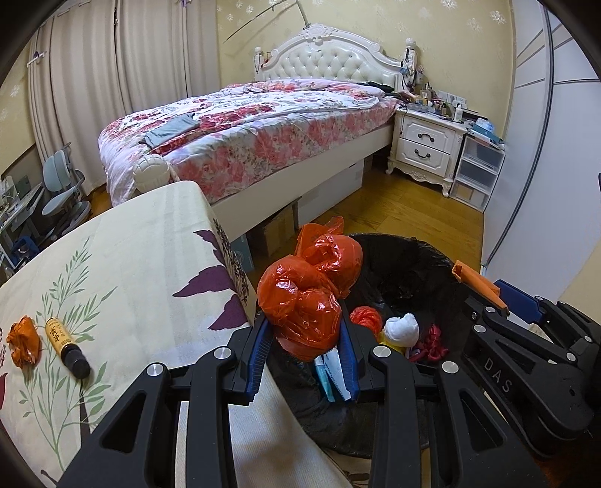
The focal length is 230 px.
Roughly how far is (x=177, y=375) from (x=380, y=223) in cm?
127.4

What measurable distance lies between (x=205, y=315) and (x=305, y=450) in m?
0.11

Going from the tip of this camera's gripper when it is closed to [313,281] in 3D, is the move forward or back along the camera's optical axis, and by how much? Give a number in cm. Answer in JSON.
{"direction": "back", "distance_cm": 2.7}

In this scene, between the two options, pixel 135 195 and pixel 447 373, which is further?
pixel 135 195

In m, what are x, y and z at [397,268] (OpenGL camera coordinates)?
(0.140, -0.024, -0.318)

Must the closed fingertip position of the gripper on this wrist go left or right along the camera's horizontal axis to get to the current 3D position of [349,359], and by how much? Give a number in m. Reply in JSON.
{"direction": "right", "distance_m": 0.017}

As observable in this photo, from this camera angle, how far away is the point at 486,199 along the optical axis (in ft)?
4.13

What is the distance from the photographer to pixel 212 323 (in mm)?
146

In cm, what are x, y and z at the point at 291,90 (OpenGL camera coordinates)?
(-7.8, 118.4, -138.8)

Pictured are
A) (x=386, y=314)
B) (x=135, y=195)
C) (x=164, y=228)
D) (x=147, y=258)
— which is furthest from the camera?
(x=135, y=195)

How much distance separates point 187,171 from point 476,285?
2.041ft

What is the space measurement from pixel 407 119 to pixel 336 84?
22.05 inches

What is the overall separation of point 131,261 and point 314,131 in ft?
2.78

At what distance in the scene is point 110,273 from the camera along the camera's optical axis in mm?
173

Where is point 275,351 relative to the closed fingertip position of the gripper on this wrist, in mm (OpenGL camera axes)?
(-27, -66, -87)

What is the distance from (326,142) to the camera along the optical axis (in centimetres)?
93.0

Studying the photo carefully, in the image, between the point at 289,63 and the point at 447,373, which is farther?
the point at 289,63

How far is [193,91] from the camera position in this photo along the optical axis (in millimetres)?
2154

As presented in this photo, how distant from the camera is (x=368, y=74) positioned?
1511 mm

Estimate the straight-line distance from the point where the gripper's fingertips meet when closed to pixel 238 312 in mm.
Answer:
53

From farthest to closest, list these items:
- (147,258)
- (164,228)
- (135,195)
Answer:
(135,195) > (164,228) > (147,258)

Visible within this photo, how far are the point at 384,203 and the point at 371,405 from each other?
4.371 feet

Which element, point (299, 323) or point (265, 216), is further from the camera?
point (265, 216)

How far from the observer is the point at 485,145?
1.05m

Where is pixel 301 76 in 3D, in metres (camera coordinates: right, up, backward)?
(-0.009, 1.830, -1.882)

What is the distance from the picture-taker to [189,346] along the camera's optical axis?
132mm

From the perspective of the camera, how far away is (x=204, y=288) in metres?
0.17
